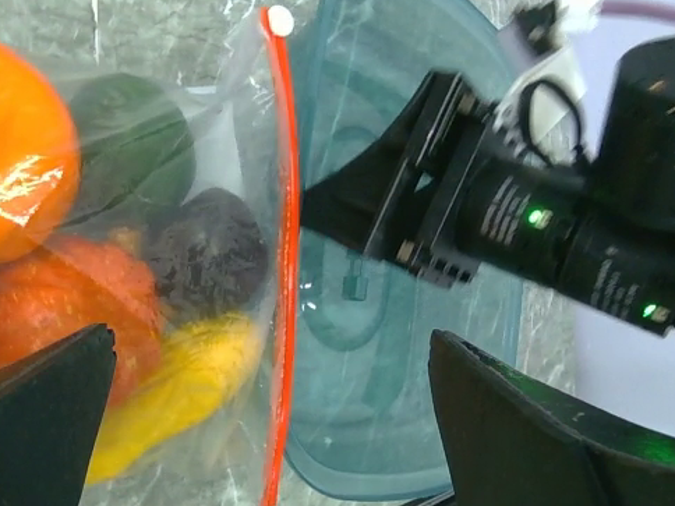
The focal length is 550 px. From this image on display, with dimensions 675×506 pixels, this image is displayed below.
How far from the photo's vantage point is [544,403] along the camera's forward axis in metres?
0.096

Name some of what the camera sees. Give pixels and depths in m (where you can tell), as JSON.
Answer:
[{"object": "zip-top bag", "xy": [226, 105]}, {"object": "zipper", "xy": [283, 258]}, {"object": "teal bowl", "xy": [378, 384], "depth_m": 0.462}]

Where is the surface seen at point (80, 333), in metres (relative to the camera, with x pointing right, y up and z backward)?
(-0.063, -0.020, -0.128)

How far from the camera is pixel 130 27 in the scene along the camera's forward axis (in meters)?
0.326

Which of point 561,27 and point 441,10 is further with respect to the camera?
point 441,10

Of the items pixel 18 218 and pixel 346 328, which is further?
pixel 346 328

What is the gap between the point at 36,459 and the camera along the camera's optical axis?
0.099 m

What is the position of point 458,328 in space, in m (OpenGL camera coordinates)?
(0.111, -0.070, -0.515)

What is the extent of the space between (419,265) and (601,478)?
216 mm

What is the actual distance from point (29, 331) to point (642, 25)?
75.4 cm

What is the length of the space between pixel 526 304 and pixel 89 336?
58.0cm

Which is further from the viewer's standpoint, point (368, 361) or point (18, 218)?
point (368, 361)

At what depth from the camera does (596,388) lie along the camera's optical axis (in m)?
0.745

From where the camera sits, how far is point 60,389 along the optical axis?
0.109m

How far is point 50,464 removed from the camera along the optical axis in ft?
0.343

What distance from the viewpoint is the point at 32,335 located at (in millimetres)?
200

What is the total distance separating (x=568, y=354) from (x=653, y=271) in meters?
0.511

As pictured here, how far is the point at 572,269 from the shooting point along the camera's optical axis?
0.254 meters
